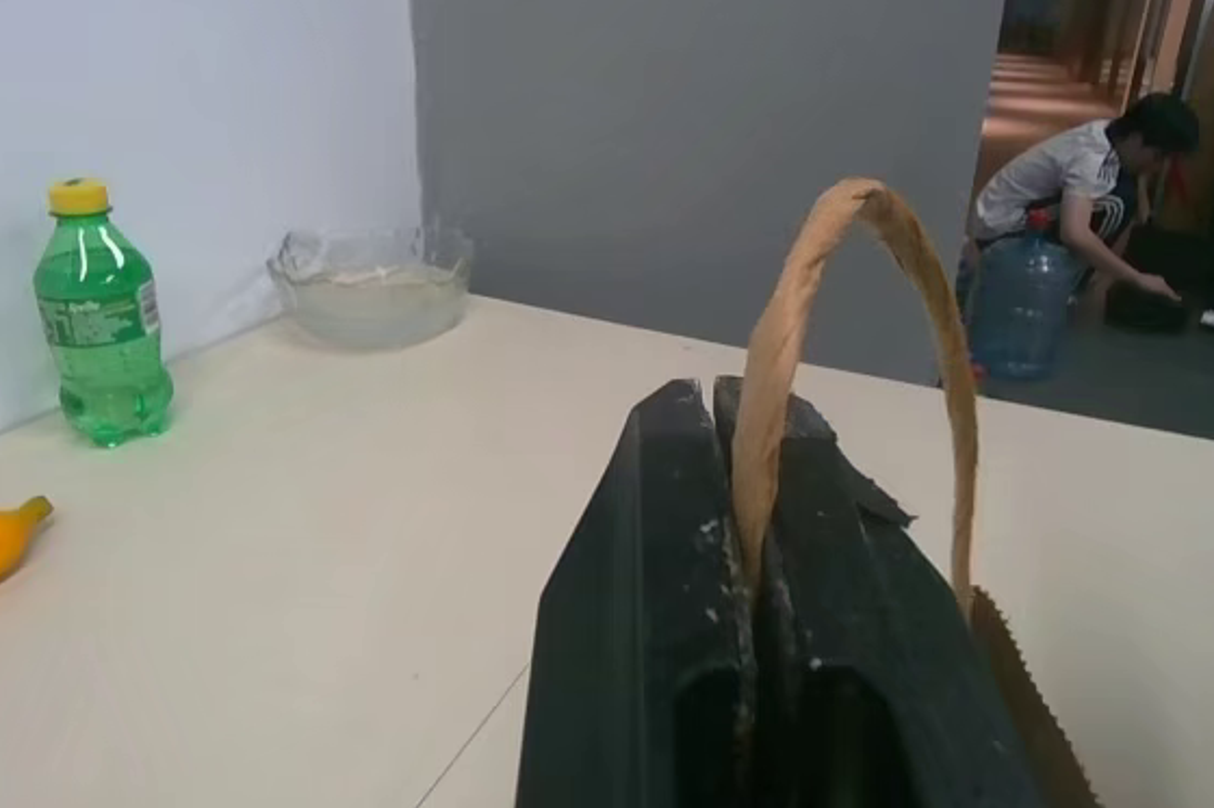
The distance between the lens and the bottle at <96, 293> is fifty centimetres.
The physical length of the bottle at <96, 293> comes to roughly sixteen centimetres.
